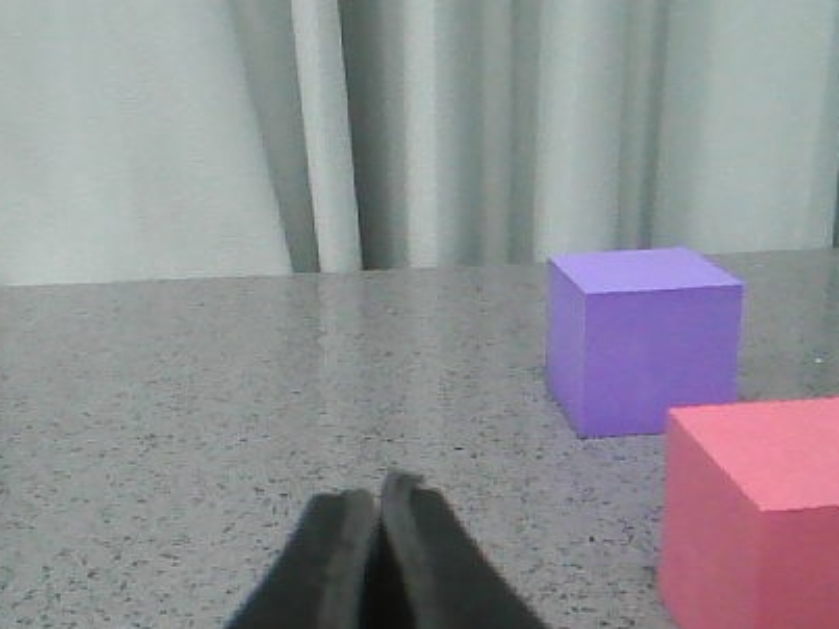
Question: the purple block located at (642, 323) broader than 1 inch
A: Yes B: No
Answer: A

